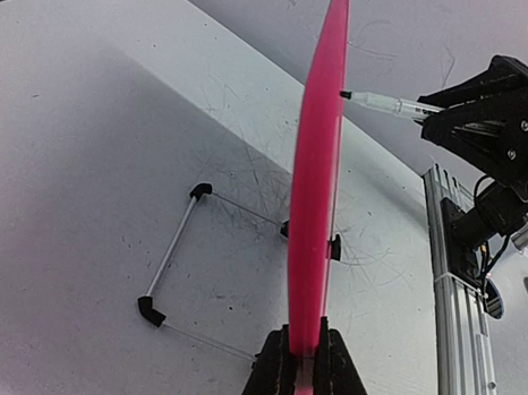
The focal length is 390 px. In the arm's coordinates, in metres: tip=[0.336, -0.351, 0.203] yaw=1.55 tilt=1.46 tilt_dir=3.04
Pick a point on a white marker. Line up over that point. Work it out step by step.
White marker: at (393, 105)
Going straight down, the gripper lands: below the picture
Gap right in the picture ≈ 0.039 m
Gap up in the picture ≈ 0.135 m
Picture right, in the arm's axes = (cos(yaw), sin(yaw)) = (cos(1.55), sin(1.55)) = (0.021, 1.000)
Picture up, in the arm's axes = (-sin(yaw), cos(yaw)) = (-1.000, 0.021)
Move = gap right × picture right + gap up × picture up = 0.039 × (0.021, 1.000) + 0.135 × (-1.000, 0.021) = (-0.134, 0.042) m
Goal = tip + move = (0.336, -0.351) + (-0.134, 0.042) = (0.202, -0.309) m
Distance to move = √((-0.134)² + 0.042²) = 0.140 m
Lined up to begin with (within 0.02 m)? 0.140 ≥ 0.02, so no
